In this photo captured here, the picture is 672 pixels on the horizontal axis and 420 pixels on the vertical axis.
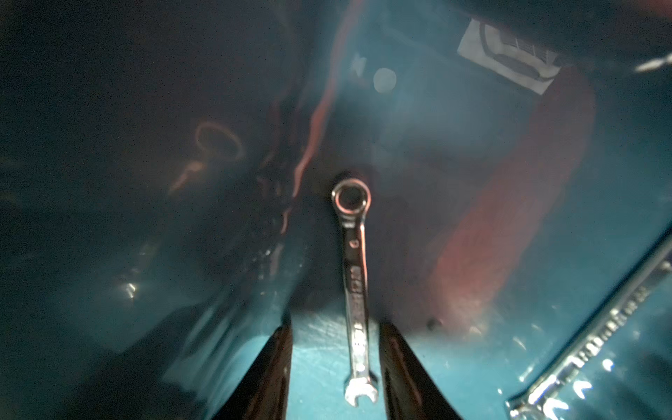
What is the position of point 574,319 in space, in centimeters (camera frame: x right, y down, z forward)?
(9.2, 3.9, 8.9)

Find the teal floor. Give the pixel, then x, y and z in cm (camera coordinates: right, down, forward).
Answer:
[509,363], at (7.4, 6.1, 9.8)

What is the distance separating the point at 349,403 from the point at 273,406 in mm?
48

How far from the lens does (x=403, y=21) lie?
6.1 cm

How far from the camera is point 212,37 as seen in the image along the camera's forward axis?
67 millimetres

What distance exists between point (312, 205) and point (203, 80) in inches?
1.90

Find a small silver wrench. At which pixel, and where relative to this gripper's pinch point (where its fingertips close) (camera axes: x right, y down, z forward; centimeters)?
(354, 290), offset (0.7, -2.2, -0.9)

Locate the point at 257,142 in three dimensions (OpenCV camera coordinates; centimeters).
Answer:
(-2.4, -1.9, 7.5)

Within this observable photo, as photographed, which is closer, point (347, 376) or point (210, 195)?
point (210, 195)

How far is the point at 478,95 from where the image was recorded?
0.067m

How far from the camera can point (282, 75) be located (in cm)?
7.0

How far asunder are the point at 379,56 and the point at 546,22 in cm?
4.3

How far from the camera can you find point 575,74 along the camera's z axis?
0.064 m

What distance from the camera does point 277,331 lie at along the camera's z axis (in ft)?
0.290

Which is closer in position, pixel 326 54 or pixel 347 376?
pixel 326 54

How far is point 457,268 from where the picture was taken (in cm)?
8.4

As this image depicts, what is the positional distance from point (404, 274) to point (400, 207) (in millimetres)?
25

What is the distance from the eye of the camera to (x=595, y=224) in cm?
7.7
